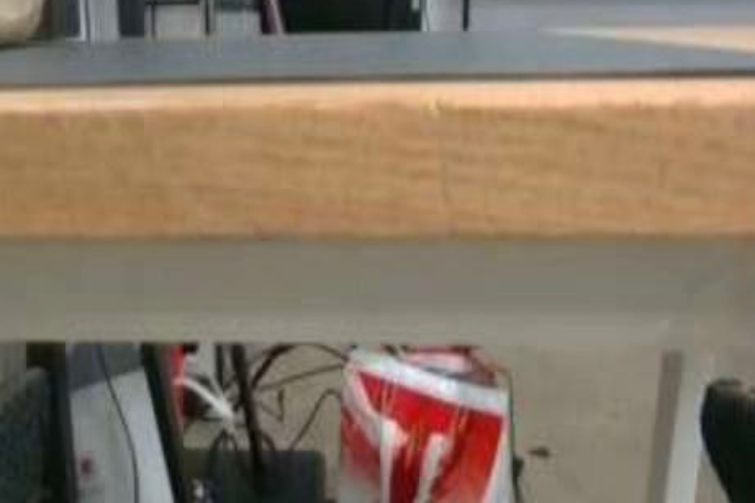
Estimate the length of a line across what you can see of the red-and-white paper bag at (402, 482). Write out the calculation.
Actual size ≈ 31.7 cm
Edge pixels: (334, 481), (514, 486)
Size in the image = √((514 − 334)² + (486 − 481)²) = 180 px
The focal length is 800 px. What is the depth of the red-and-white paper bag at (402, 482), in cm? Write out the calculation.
Distance = focal length × actual size ÷ size in the image = 800 × 31.7 ÷ 180 = 140.9 cm
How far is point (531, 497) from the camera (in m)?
1.728
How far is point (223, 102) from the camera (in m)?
0.151
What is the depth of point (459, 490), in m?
1.316
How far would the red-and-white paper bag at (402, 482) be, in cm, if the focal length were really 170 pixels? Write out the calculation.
Distance = focal length × actual size ÷ size in the image = 170 × 31.7 ÷ 180 = 29.9 cm
